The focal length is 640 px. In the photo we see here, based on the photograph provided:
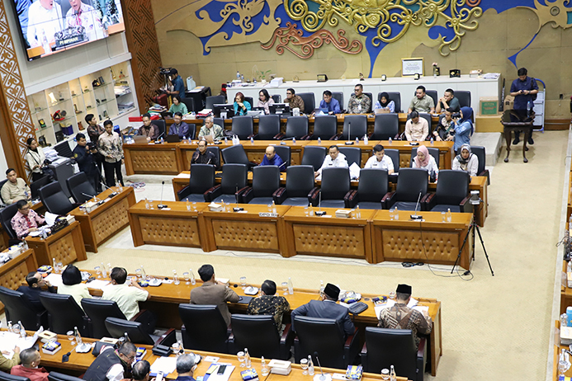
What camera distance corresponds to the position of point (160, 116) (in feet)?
51.9

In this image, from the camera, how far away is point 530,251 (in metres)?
9.05

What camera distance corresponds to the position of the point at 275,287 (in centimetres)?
677

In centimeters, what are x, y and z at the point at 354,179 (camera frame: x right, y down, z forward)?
(115, -18, 1089)

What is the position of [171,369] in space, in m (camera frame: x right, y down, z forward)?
(-1.10, 1.72, 6.10)

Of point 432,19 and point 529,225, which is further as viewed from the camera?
point 432,19

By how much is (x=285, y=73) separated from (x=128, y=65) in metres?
4.14

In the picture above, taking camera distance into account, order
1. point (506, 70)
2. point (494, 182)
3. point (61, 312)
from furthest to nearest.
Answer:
point (506, 70) → point (494, 182) → point (61, 312)

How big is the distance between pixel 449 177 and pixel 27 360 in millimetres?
6311

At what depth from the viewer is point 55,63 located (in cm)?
1444

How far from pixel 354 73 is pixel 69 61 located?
669 cm

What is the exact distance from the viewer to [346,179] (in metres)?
10.3

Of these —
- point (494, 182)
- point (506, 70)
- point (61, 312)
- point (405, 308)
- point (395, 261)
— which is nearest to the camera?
point (405, 308)

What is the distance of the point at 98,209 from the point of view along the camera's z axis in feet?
35.2

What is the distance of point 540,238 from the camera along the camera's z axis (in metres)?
9.40

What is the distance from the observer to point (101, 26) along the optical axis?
15694 mm

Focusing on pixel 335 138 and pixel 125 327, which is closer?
pixel 125 327

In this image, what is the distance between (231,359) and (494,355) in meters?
2.88

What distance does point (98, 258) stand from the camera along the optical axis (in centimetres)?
1043

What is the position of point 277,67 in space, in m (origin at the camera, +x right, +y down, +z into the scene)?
(-0.21, -3.13, 16.56)

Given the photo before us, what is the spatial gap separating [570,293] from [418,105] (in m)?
7.36

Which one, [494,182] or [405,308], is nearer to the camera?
[405,308]

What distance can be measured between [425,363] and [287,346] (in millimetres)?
1436
